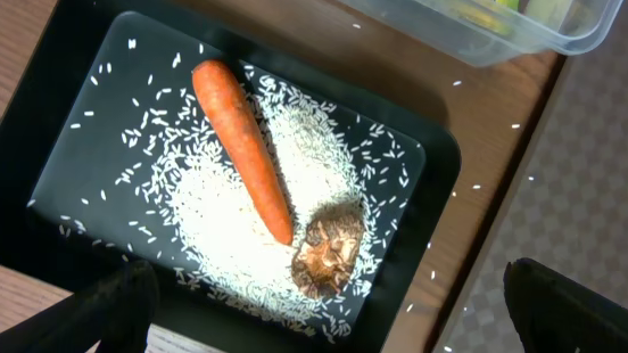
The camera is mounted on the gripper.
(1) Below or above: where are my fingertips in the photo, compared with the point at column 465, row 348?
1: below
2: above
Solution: 2
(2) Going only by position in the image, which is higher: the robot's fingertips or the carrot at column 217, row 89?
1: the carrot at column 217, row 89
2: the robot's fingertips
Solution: 1
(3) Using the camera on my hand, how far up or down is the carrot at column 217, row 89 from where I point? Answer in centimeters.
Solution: 0.2 cm up
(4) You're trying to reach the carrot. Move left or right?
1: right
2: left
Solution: 2
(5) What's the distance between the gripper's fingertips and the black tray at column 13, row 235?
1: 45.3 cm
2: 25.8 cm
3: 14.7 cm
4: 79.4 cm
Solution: 2
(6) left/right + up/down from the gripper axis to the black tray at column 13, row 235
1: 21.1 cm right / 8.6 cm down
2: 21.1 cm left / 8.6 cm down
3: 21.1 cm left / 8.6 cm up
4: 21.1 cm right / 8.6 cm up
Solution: 2
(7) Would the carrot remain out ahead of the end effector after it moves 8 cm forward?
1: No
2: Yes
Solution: 2
